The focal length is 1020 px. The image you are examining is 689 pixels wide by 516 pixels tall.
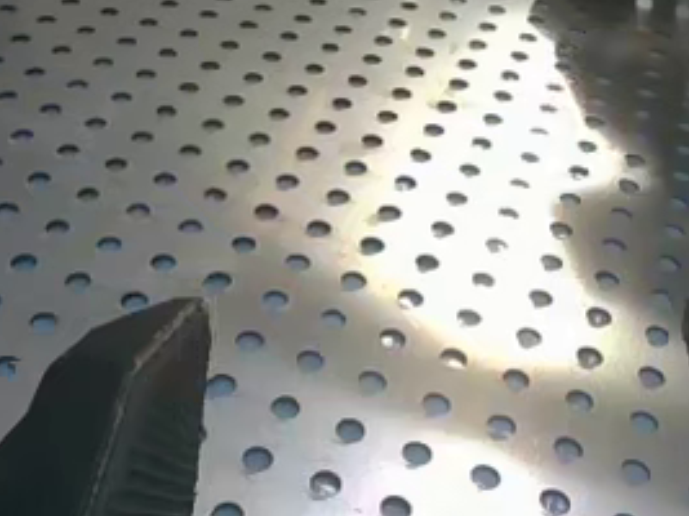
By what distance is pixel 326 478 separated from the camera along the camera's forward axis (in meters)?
0.209

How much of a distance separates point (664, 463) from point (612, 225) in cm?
8.3

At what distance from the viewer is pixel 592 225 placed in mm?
283

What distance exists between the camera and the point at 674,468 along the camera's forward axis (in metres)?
0.220

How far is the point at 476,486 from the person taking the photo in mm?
212

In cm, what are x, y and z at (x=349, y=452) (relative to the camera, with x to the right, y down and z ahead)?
(0.1, 4.1, 21.4)

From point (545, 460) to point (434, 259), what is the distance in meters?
0.067

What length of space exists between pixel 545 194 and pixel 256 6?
0.132 metres

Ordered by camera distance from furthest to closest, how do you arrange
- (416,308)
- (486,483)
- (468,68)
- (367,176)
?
(468,68)
(367,176)
(416,308)
(486,483)

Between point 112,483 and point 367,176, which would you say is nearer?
point 112,483

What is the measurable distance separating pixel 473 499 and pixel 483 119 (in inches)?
5.72

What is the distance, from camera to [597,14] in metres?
0.384

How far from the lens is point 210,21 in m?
0.345

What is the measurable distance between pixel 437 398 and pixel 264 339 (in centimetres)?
4.2

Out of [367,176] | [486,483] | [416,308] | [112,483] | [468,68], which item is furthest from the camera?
[468,68]

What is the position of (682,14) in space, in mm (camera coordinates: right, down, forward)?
(132, -95, 391)

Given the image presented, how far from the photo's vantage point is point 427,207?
28.0 cm

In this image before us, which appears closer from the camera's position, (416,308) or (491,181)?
(416,308)

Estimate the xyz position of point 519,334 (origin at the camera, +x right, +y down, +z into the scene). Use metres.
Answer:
(0.043, 0.019, 0.248)

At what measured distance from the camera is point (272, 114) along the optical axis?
1.014ft

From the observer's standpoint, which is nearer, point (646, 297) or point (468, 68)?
point (646, 297)

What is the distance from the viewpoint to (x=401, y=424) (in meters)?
0.221

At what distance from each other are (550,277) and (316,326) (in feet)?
0.217
